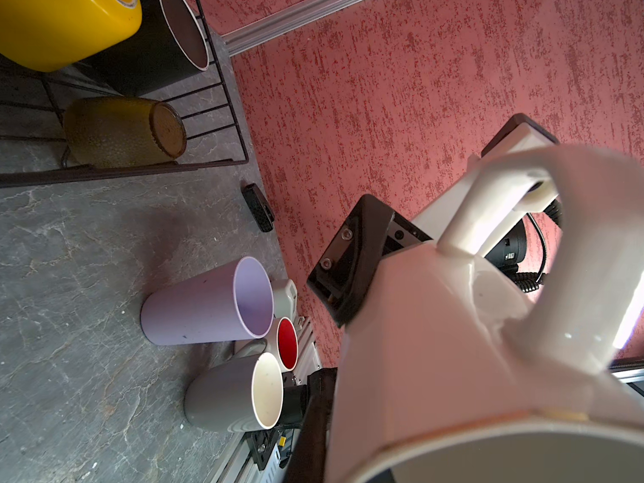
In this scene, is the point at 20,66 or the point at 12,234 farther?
the point at 20,66

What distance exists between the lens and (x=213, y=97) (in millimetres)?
612

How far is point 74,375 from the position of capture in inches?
10.28

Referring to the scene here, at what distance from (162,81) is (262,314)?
280 mm

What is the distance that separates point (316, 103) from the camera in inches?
30.19

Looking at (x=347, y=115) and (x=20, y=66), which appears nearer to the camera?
(x=20, y=66)

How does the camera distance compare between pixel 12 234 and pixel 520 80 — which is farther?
pixel 520 80

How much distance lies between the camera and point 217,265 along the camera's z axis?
1.621 feet

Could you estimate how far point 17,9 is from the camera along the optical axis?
219mm

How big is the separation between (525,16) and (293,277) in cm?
83.5

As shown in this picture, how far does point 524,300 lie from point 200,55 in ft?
1.31

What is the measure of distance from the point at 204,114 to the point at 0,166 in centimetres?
35.8

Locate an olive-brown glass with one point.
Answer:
(121,131)

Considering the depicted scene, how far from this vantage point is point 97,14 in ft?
0.75

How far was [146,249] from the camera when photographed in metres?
0.36

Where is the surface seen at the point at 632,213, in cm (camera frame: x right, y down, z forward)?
(5.4, -0.5, 4.7)

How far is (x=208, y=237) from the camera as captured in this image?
48.9cm

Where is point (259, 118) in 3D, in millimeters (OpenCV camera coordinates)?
(-168, -314, 802)
